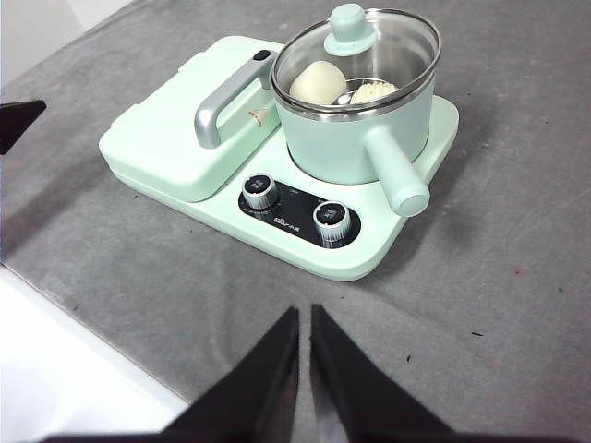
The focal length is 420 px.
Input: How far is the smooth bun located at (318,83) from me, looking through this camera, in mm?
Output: About 422 mm
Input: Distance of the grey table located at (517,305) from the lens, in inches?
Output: About 14.6 in
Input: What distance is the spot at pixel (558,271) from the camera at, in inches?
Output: About 15.1 in
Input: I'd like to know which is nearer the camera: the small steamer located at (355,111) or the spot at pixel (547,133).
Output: The small steamer located at (355,111)
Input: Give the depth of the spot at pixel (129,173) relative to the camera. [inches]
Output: About 18.6 in
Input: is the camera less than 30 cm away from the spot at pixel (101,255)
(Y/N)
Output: N
